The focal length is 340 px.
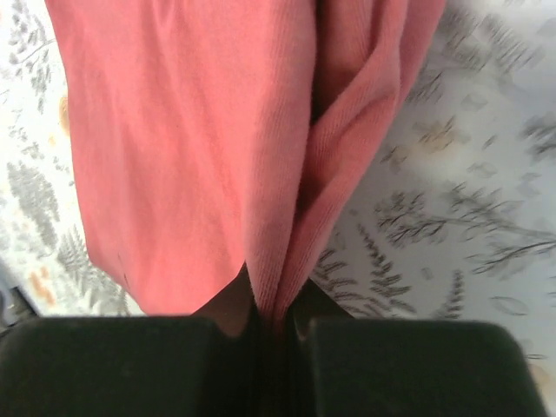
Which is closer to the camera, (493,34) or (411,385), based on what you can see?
(411,385)

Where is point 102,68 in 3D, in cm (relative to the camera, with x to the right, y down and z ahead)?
(-11.0, -9.0, 21.1)

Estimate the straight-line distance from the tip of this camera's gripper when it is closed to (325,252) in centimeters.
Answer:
3.0

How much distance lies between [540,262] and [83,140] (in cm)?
26.8

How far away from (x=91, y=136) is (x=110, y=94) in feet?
0.129

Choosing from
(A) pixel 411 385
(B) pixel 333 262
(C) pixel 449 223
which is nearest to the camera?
(A) pixel 411 385

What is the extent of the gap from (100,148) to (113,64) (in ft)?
0.186

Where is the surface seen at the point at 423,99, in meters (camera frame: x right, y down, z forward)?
(0.053, -0.041, 0.125)

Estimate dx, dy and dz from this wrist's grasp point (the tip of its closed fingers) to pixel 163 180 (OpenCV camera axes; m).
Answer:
(-0.065, -0.038, 0.049)

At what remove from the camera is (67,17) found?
220mm

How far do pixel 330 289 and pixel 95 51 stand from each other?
202 mm

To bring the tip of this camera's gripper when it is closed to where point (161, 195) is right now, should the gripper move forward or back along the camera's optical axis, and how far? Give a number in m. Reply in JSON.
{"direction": "forward", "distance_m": 0.053}

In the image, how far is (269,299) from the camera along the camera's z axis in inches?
3.70

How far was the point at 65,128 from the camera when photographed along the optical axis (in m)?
0.308

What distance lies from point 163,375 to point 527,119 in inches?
4.98

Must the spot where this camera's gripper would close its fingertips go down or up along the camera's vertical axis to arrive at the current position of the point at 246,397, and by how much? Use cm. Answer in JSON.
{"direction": "down", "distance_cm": 1.7}

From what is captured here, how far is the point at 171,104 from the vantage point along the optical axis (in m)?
0.182

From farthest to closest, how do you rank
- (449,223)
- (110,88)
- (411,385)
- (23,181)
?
(23,181), (110,88), (449,223), (411,385)

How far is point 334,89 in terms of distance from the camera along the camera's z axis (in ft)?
0.336

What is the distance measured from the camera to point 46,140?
1.118ft

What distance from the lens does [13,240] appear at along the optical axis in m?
0.498

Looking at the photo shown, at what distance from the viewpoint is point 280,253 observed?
0.093 metres

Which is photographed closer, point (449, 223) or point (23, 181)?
point (449, 223)

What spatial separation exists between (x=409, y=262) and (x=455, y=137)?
53mm

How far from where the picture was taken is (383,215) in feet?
0.475

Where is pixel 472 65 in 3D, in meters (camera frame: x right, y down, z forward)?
(0.065, -0.049, 0.113)
